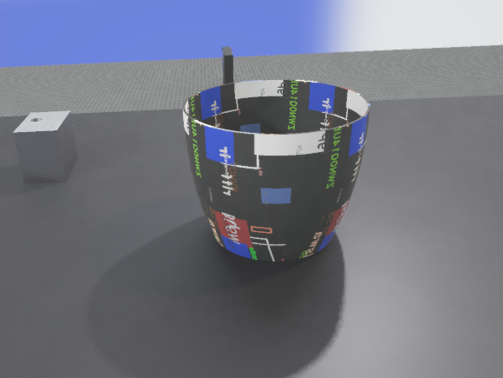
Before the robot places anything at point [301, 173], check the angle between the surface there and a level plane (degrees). 87
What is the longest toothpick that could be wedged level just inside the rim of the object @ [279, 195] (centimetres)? 16.1
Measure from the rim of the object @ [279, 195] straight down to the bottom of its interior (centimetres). 12.7
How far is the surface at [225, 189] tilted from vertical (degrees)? 7
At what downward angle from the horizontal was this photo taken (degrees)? 26
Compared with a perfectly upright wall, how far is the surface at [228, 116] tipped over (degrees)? 4
